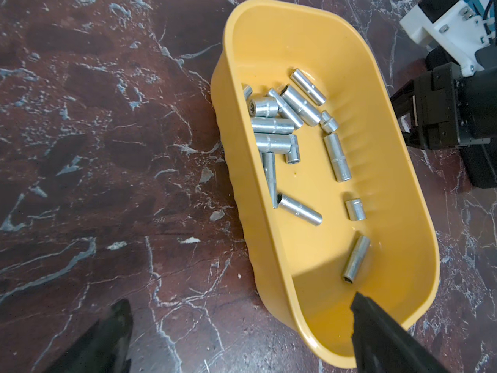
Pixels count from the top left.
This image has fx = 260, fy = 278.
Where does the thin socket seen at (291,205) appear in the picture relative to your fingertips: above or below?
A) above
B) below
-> A)
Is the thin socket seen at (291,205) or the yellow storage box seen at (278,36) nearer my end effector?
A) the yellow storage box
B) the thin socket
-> B)
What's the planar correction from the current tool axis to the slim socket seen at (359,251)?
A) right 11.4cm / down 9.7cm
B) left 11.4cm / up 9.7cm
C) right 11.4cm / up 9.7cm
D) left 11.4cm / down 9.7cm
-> A)
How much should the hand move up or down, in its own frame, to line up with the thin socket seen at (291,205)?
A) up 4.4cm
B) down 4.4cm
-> B)
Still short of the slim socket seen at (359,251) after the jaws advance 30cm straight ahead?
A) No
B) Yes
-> A)
